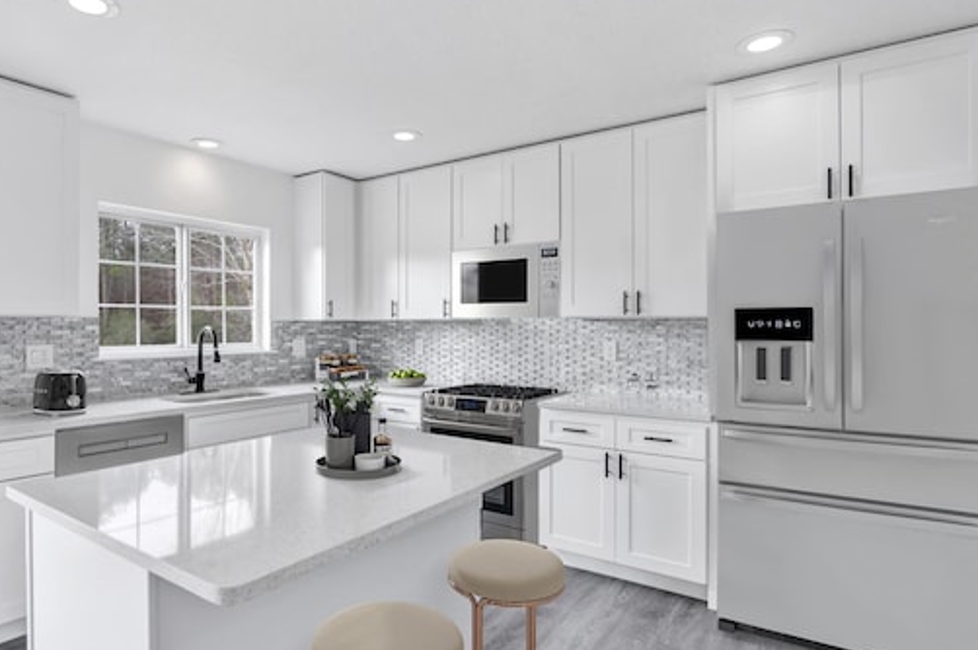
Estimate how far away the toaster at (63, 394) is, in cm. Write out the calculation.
Edge pixels: (32, 391), (87, 391)
Real size ≈ 26.0 cm
Size in pixels = 87 - 32 = 55 px
Focal length ≈ 610 px
Distance from the camera = focal length * real size / size in pixels = 610 * 26.0 / 55 = 288.4 cm
